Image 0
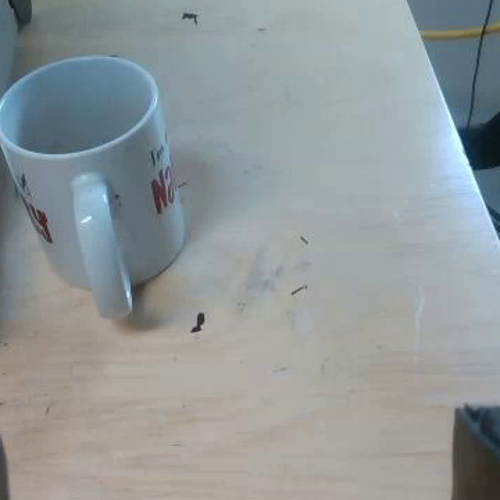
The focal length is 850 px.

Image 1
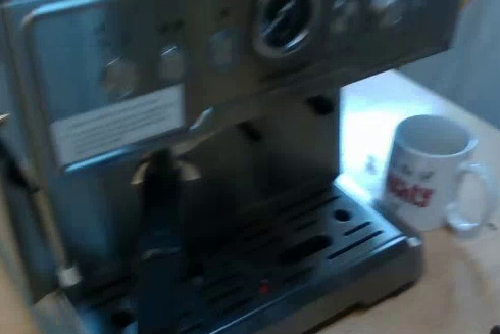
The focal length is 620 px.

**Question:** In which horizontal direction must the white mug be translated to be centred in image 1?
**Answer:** left

